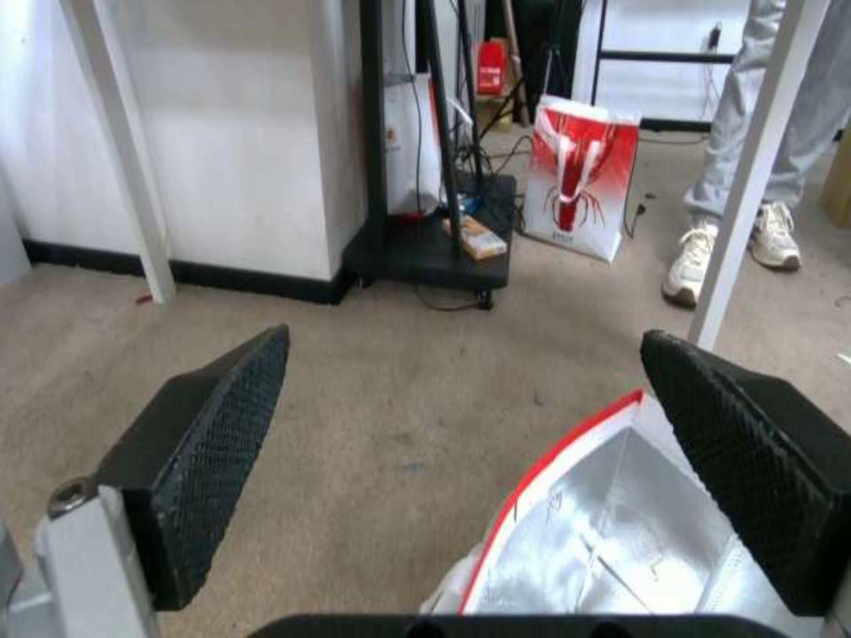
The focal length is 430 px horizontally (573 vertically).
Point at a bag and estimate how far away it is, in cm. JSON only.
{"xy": [583, 144], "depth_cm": 118.6}
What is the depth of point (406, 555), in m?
0.589
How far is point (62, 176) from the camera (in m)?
1.093
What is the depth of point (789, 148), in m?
1.201
